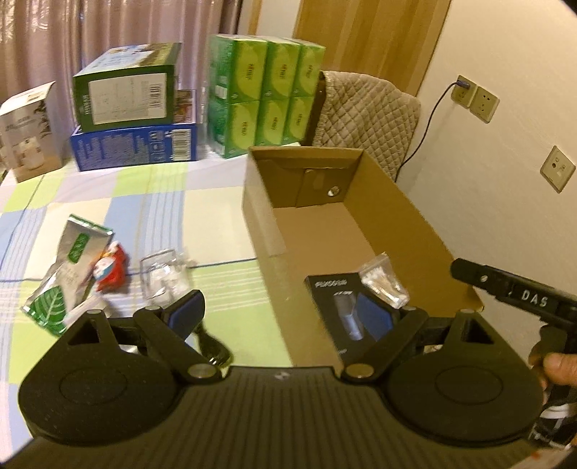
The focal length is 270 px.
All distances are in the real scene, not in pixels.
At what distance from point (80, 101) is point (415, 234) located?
0.63m

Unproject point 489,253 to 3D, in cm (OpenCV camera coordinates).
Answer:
(62.3, 7.2, 63.3)

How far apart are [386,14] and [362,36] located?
0.12 metres

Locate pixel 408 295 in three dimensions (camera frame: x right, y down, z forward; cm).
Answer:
(19.9, 10.4, 38.2)

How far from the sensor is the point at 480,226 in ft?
2.17

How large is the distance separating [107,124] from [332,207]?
486 mm

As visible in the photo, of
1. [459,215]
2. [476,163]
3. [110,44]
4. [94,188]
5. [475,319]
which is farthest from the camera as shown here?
[110,44]

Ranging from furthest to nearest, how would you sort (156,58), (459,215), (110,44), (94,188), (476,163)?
(110,44), (459,215), (476,163), (94,188), (156,58)

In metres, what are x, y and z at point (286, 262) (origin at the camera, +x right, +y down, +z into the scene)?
(0.004, 0.034, 0.275)

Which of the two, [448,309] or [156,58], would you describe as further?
[156,58]

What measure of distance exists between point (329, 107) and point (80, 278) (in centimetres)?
70.0

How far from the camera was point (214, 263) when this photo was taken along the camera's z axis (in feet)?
1.29

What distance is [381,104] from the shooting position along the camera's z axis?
74.3cm

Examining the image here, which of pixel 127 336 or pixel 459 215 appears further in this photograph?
pixel 459 215

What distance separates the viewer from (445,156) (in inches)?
29.69

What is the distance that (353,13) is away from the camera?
544 millimetres

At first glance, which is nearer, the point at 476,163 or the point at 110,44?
the point at 476,163

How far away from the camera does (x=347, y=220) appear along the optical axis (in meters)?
0.52

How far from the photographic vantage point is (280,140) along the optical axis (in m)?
0.65

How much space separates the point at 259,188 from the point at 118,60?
426 mm

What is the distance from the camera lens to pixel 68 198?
40.8cm

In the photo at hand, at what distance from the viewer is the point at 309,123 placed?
2.398 feet

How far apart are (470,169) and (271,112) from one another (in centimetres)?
61.7
